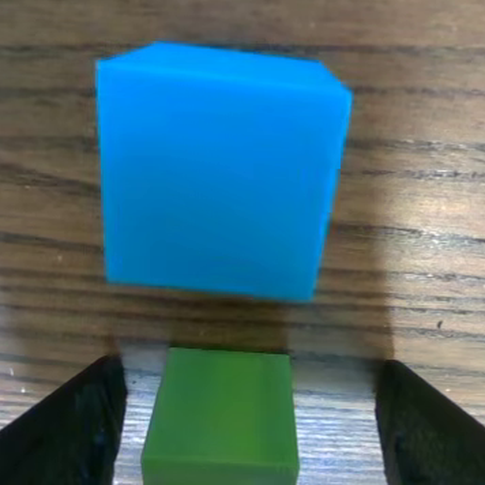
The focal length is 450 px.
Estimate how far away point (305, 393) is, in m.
0.100
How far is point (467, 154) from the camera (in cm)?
7.5
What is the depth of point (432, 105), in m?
0.071
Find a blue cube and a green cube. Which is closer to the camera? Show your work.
Blue cube: at (224, 121), depth ≈ 4.8 cm
Green cube: at (221, 432), depth ≈ 7.7 cm
Comparison: 4.8 < 7.7
Closer to the camera: blue cube
